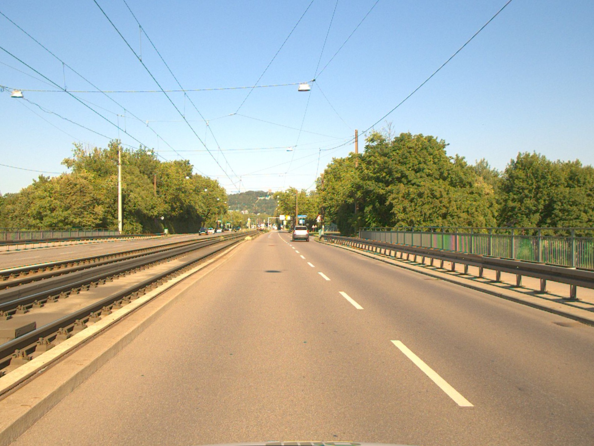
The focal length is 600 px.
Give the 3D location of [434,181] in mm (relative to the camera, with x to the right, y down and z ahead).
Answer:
(12644, -3647, 55545)

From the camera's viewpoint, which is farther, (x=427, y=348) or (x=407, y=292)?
(x=407, y=292)

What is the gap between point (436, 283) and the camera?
16639mm

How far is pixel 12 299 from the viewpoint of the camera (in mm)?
11537

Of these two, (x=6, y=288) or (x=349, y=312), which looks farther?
(x=6, y=288)

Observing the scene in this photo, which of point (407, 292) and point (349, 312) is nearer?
point (349, 312)

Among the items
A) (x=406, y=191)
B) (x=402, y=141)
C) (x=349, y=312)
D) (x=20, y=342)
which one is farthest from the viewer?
(x=402, y=141)

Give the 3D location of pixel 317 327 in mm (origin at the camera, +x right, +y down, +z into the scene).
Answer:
(302, 1501, 9051)

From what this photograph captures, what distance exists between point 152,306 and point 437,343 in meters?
4.79

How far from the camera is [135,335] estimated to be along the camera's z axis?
7931mm

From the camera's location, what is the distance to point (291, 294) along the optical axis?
1324 centimetres

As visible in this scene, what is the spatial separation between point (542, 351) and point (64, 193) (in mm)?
74729

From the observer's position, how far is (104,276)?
51.1 ft

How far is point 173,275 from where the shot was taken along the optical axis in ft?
55.6

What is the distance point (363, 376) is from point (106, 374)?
267 cm

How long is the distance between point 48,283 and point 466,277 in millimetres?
11106

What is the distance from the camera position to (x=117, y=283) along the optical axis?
14.9 metres

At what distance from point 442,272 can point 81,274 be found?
11004mm

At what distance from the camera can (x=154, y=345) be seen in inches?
301

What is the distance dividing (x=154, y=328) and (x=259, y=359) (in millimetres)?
2390

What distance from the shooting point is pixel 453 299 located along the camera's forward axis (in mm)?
13070

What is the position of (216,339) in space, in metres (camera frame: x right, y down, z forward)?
(-1.08, 1.50, 8.07)

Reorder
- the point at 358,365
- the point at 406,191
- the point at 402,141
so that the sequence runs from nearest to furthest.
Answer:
the point at 358,365 < the point at 406,191 < the point at 402,141
